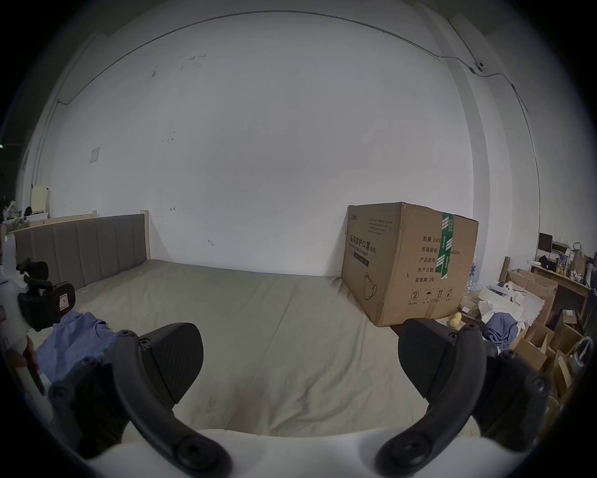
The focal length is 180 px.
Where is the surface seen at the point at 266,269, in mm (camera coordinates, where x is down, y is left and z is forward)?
(203, 214, 1190)

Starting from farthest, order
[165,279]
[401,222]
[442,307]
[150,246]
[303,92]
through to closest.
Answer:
[150,246] > [303,92] > [165,279] > [442,307] > [401,222]

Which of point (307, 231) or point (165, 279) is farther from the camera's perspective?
point (307, 231)

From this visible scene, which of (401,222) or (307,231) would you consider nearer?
(401,222)

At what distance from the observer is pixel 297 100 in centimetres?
101.4

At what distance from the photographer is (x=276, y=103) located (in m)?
1.010

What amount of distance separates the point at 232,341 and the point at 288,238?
78.0 cm

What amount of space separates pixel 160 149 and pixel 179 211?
559 millimetres

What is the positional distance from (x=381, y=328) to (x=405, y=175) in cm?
110.4

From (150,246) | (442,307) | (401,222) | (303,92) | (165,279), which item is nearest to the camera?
(401,222)

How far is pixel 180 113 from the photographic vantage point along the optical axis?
96.0 cm

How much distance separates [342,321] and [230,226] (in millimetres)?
896

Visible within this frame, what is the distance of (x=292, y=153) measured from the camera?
1.081 metres

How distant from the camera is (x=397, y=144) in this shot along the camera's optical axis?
1092 mm

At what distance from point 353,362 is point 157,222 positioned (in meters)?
1.492

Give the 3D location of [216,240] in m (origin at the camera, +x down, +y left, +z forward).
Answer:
(0.007, 0.565, 1.139)

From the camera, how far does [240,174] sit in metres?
1.084

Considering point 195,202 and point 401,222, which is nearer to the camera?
point 401,222

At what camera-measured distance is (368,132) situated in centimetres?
107.2

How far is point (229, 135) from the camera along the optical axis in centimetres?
103.3

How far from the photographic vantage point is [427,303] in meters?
0.611

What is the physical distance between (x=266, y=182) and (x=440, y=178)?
143.4cm

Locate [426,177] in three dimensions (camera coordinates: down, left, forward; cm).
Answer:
(-50.0, -104.6, 114.1)
